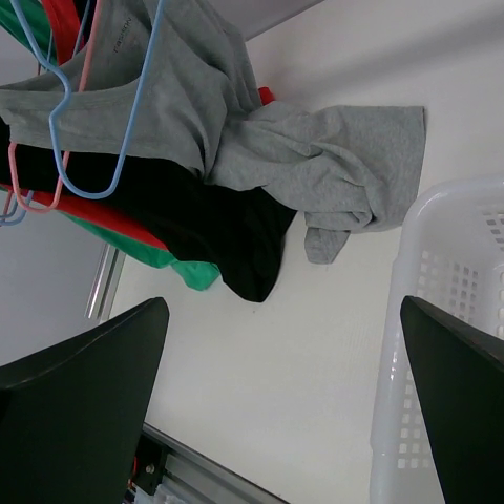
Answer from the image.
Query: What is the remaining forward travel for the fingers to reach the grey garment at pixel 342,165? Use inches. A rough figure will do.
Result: 12 in
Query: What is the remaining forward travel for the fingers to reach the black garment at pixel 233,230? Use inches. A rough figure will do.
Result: 11 in
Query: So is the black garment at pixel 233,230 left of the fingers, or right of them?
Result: left
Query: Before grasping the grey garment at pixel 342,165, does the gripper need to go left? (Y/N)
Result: N
